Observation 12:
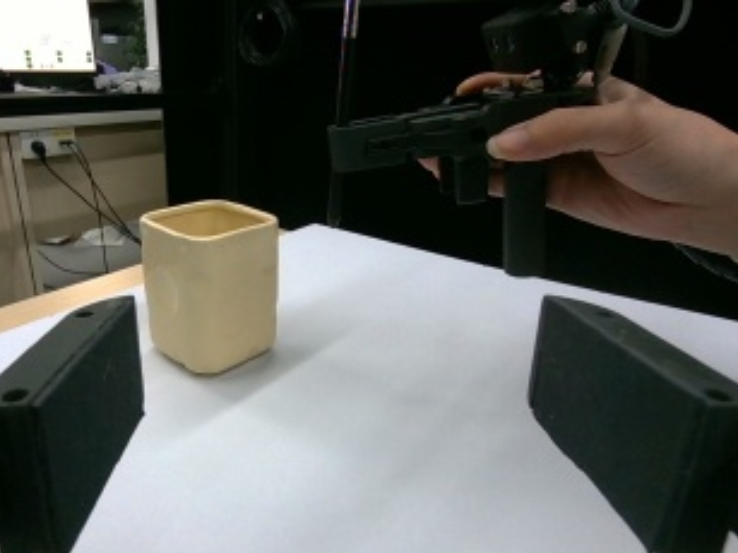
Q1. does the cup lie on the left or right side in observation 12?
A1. Left

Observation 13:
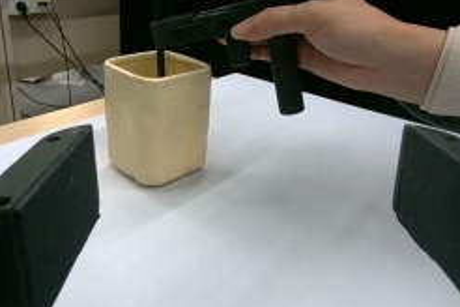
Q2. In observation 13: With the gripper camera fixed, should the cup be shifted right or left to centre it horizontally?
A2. Right

